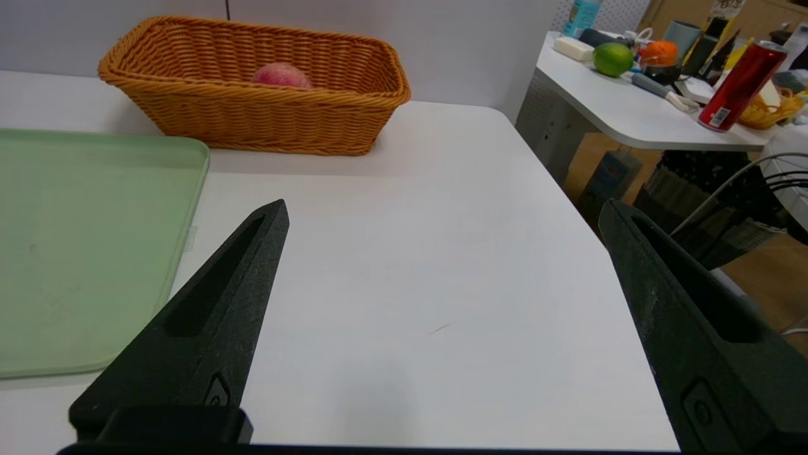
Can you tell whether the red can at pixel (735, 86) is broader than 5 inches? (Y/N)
N.
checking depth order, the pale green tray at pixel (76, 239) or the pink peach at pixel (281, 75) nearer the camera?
pale green tray
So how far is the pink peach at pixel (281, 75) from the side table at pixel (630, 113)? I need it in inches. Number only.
24.4
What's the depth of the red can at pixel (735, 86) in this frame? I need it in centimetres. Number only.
70.2
